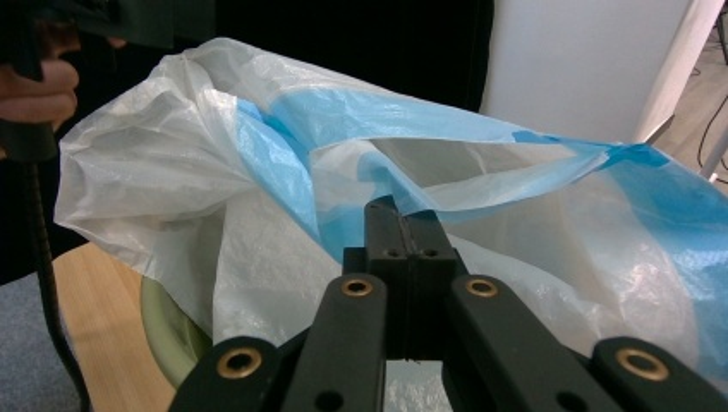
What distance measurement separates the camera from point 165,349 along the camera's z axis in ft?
0.47

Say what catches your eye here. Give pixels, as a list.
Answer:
- bag [215,172]

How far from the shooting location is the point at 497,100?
195.5cm

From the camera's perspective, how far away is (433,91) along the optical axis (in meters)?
1.62

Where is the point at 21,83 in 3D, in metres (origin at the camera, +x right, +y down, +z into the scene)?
(-0.175, -0.063, 0.190)

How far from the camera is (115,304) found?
16.43 inches

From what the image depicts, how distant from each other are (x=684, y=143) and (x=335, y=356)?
8.235ft

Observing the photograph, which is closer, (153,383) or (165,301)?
(165,301)

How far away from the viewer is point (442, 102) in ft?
5.31

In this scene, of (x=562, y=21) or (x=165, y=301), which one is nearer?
(x=165, y=301)

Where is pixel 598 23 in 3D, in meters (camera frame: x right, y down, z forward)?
(0.947, -0.734, 1.490)

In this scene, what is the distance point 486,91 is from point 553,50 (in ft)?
1.27

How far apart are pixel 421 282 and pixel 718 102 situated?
10.516ft

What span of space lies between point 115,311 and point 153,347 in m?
0.33

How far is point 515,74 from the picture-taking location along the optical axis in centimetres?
182.3

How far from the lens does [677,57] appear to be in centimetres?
150.9

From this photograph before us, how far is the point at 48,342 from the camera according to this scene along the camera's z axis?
112.9 centimetres

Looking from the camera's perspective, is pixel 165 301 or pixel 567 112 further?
pixel 567 112
